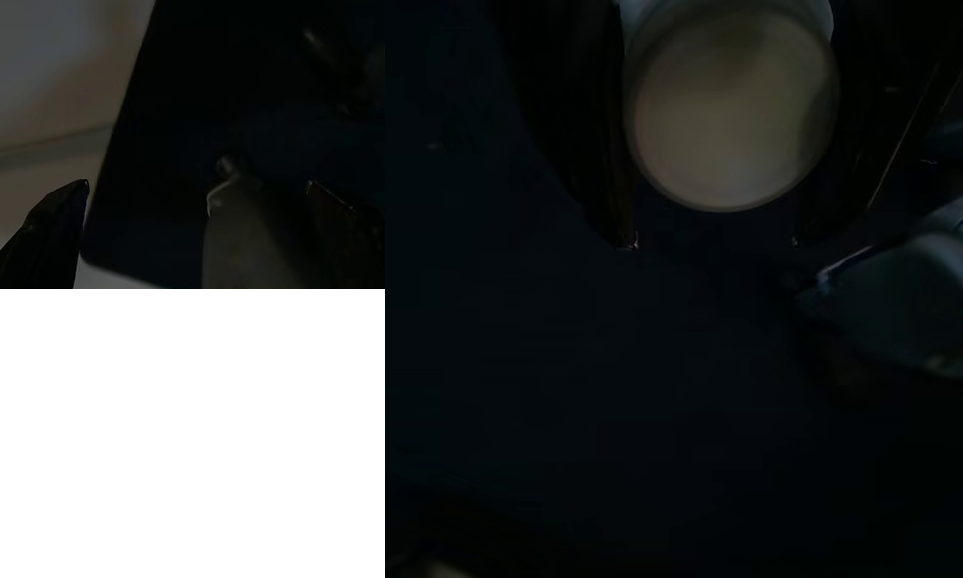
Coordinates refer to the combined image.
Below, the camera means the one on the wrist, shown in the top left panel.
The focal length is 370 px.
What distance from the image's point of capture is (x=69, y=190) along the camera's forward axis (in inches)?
3.90

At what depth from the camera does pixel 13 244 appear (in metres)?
0.075

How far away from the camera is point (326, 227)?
0.100 metres

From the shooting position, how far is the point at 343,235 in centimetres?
9.1

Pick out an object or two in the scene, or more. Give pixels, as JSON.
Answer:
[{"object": "black mat", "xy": [261, 67]}]

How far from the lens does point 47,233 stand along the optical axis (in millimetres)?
78

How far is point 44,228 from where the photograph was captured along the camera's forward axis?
0.260 ft

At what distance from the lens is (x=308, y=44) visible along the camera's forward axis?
2.070 ft

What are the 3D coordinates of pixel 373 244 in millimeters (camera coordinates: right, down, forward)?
(39, 22, 80)

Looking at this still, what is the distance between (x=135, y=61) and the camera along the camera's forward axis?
24.22 inches
